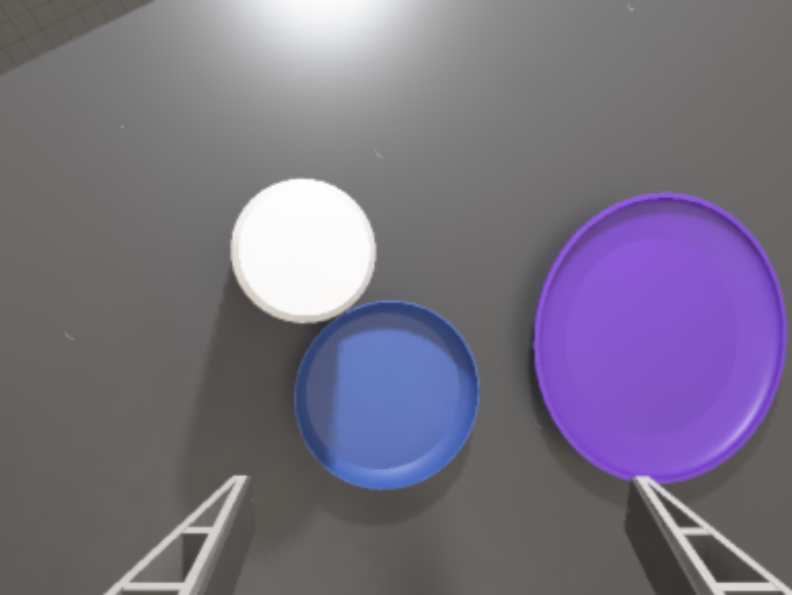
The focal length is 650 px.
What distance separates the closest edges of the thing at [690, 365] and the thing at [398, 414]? 46 mm.
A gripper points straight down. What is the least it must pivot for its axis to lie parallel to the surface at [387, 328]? 90°.
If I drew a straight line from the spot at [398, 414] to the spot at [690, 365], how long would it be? 242 mm.
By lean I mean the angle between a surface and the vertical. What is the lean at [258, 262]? 90°.
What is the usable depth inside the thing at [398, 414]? 17 mm.
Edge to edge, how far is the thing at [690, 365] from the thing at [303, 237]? 139 mm.
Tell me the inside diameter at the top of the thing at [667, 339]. 215 mm.
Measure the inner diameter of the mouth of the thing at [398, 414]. 125 mm.
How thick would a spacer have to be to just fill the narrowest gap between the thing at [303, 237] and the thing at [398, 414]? 10 mm.
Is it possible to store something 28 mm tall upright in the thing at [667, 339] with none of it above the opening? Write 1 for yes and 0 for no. 0
